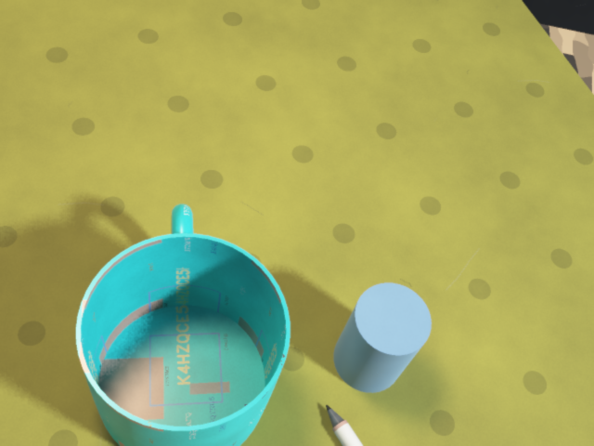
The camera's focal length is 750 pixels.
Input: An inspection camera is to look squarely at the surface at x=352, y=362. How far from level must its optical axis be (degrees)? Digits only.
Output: 0
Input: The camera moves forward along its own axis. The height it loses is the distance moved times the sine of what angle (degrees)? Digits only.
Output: 58
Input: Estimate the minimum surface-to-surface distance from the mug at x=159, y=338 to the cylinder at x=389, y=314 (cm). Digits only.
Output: 3
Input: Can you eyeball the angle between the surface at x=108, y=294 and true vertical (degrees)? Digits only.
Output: 1
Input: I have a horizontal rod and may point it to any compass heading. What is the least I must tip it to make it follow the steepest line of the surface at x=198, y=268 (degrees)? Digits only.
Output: 89
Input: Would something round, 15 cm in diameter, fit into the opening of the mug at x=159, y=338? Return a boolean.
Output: false
